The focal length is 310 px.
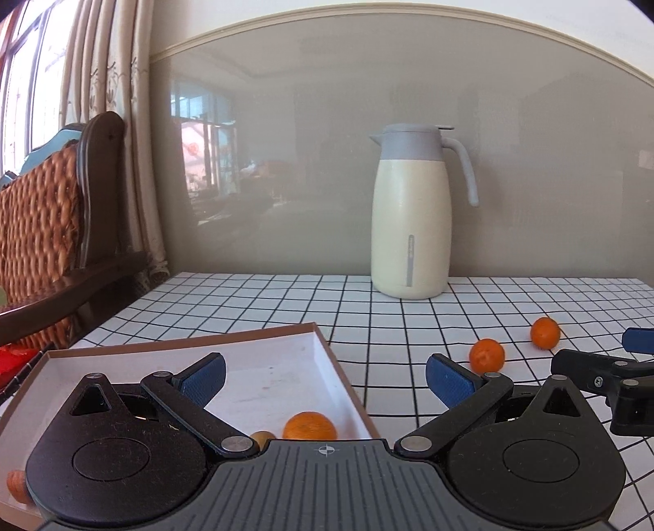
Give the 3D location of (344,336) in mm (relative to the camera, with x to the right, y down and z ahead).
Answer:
(21, 67, 377)

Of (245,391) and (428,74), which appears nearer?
(245,391)

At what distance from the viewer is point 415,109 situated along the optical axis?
485mm

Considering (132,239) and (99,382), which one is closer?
(99,382)

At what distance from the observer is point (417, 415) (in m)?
0.24

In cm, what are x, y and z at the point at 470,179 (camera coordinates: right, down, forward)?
(21.8, -15.7, 41.2)

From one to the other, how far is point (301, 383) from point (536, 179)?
0.57 metres

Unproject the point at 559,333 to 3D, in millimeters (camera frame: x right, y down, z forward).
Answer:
(283, 61, 291)

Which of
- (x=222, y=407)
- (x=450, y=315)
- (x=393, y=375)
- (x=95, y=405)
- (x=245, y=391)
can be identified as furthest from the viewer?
(x=450, y=315)

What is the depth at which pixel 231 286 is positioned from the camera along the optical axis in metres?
0.55

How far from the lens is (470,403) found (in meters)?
0.07

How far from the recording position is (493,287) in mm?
493

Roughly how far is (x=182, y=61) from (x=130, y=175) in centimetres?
29.4

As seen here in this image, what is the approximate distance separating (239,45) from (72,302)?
0.60 m

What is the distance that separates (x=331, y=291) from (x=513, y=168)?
0.43m

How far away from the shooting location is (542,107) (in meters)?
0.43

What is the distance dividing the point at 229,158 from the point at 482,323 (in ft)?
1.81

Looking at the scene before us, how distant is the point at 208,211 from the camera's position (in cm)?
61.8

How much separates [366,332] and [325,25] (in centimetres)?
57.9

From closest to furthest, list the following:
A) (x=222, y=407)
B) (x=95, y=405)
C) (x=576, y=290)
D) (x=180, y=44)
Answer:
1. (x=95, y=405)
2. (x=222, y=407)
3. (x=576, y=290)
4. (x=180, y=44)

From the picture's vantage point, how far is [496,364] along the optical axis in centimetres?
25.9

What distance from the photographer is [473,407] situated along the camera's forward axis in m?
0.07

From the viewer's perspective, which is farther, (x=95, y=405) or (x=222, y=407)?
(x=222, y=407)
